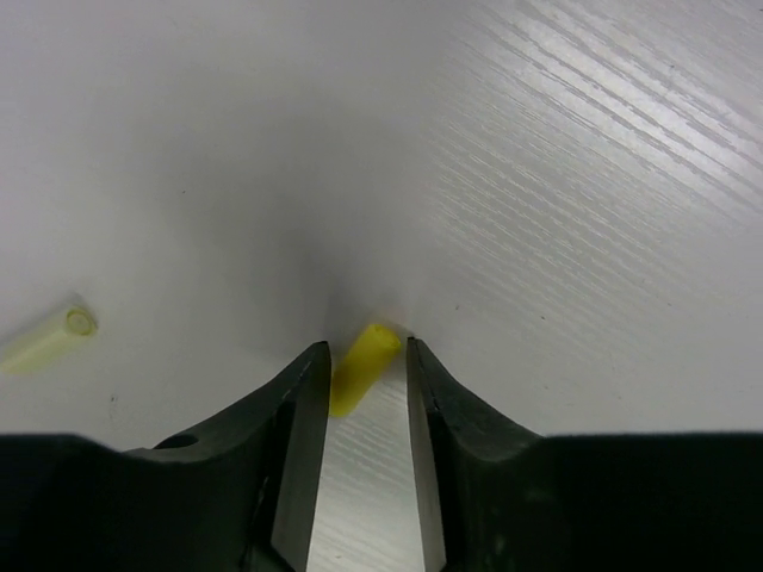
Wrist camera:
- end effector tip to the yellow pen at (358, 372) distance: 0.3 inches.
